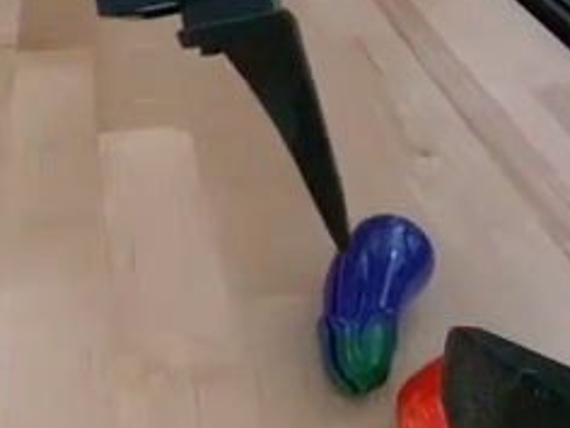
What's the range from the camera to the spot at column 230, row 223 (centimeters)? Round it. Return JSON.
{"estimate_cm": 35}
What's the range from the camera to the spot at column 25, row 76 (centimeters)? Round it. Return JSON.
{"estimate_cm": 44}
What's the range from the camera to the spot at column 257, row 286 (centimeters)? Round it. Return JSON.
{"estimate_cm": 32}
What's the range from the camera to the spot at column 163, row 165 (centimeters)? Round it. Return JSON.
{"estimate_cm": 38}
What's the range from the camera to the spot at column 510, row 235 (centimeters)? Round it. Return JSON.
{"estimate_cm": 36}
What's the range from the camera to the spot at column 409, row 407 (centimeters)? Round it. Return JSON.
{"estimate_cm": 25}
